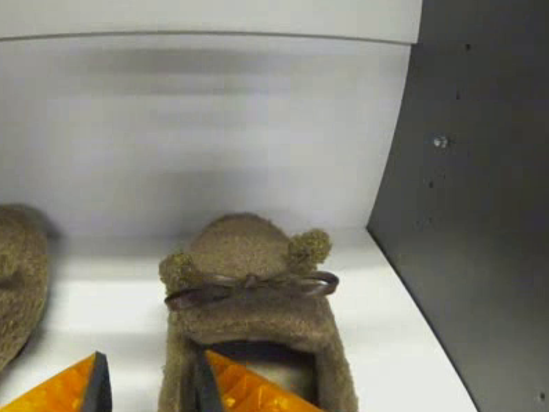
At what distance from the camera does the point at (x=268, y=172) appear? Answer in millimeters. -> about 294 millimeters
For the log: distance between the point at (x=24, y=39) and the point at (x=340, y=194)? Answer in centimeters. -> about 23.5 centimeters
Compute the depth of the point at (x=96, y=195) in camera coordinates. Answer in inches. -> about 10.8 inches
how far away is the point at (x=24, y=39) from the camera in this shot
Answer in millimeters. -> about 202 millimeters
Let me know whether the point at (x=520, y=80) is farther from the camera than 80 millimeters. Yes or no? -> yes
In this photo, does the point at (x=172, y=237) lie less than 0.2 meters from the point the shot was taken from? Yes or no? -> no
